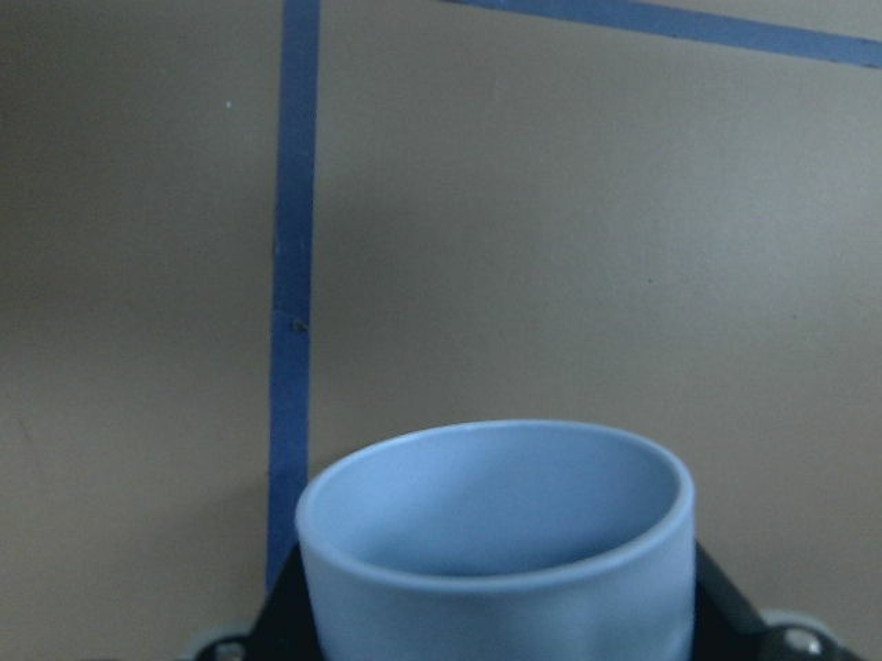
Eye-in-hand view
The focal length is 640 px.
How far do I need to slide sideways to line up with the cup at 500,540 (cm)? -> right 0.3 cm
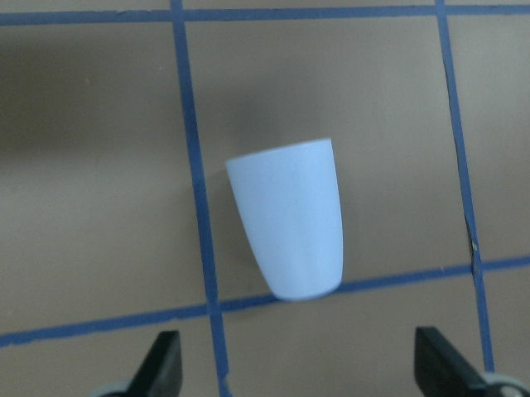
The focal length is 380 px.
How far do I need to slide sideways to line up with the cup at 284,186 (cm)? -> left 0.1 cm
